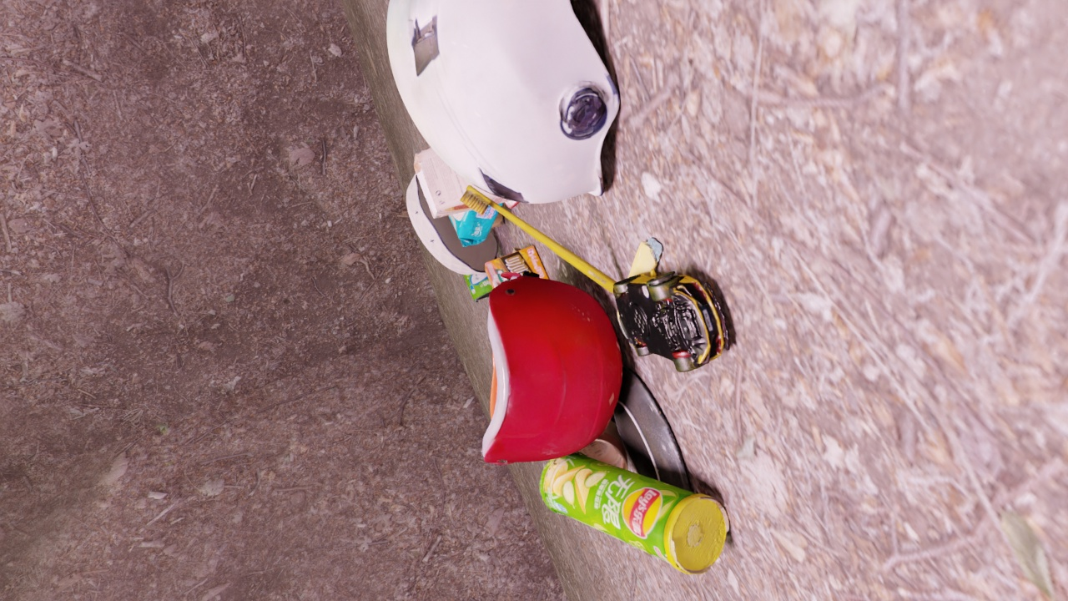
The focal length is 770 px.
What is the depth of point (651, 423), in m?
0.830
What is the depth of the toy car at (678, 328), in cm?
59.9
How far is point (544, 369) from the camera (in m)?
0.771
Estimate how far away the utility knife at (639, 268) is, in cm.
68.1
